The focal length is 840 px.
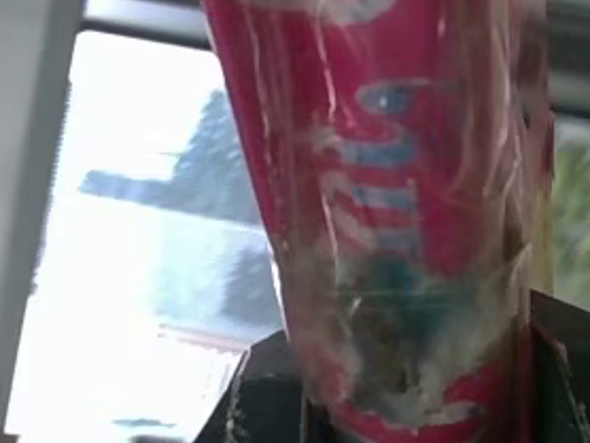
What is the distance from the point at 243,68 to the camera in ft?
0.196

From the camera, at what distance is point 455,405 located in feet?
0.211

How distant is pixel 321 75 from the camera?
58 millimetres

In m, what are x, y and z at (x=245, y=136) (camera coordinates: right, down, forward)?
(-0.004, -0.006, 0.061)

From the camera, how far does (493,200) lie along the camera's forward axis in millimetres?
60

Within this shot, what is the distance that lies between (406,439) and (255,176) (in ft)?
0.078

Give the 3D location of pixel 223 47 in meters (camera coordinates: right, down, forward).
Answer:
(-0.005, -0.012, 0.060)

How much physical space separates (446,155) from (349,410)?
22mm

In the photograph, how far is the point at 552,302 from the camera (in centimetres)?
8.0

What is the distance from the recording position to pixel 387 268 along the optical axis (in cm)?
6.0

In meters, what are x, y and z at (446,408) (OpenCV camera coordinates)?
(0.012, 0.015, 0.064)

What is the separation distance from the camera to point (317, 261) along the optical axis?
2.43 inches

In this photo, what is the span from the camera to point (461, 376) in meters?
0.063

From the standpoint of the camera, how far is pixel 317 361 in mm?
65
